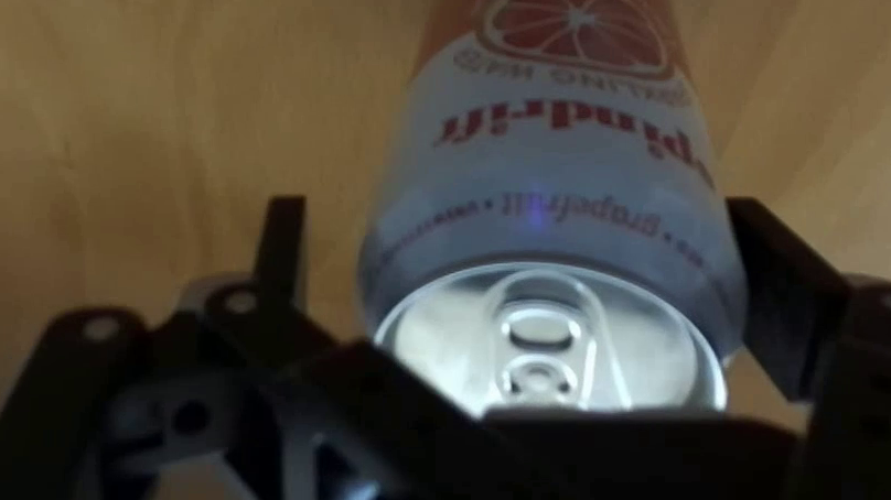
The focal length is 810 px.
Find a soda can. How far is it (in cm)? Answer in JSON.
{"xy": [545, 183], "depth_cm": 12.8}
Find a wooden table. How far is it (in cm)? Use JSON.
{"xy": [170, 17], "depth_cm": 24.4}
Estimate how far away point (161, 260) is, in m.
0.300
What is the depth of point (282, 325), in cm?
11.2
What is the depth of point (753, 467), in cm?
8.8
